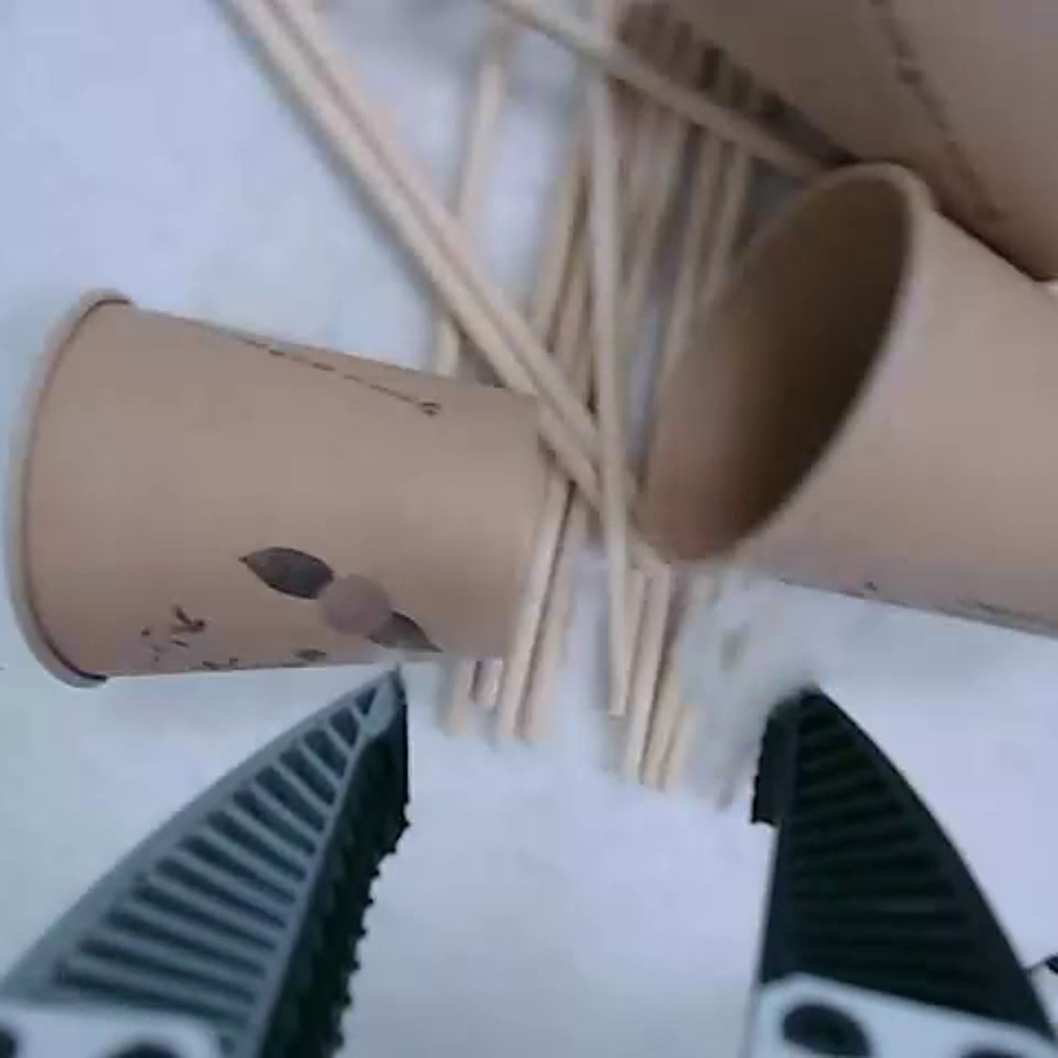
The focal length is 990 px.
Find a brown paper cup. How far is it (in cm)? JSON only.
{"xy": [895, 424], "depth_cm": 14.5}
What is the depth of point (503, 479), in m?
0.18
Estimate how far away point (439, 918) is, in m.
0.27
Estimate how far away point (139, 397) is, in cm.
16.5
